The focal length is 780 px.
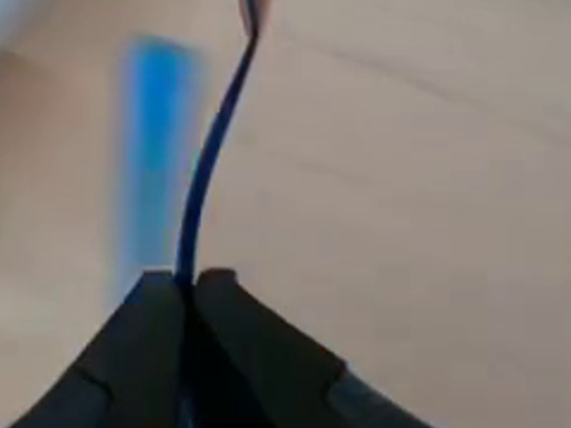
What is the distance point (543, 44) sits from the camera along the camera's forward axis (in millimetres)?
260

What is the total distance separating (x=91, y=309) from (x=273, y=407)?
0.20 meters

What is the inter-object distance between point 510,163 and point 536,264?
0.03 meters

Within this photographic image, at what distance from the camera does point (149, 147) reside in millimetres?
273

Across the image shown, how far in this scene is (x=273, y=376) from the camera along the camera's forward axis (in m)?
0.08

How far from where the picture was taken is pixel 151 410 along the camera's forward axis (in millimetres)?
66

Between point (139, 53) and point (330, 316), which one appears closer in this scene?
point (330, 316)

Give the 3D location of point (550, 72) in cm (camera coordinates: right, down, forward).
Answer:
(7.9, -4.4, 25.7)

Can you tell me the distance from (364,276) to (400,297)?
1.2 centimetres

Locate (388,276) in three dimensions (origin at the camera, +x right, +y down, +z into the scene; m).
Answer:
(0.029, 0.018, 0.245)

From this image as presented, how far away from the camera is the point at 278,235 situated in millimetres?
255

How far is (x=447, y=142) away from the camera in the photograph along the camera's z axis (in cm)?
25.5

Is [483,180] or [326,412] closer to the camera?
[326,412]

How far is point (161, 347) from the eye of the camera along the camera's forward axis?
7.9cm

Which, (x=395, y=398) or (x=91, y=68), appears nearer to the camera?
(x=395, y=398)

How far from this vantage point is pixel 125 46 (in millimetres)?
289

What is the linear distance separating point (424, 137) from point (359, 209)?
0.100 ft

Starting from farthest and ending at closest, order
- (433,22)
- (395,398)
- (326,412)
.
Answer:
(433,22) → (395,398) → (326,412)

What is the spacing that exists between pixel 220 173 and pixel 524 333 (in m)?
0.10

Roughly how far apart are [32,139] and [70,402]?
0.775 ft

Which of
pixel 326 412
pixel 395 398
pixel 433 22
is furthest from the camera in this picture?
pixel 433 22

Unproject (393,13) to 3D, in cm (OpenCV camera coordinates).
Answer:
(3.5, -6.9, 27.3)

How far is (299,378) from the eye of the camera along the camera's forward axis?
0.248 ft
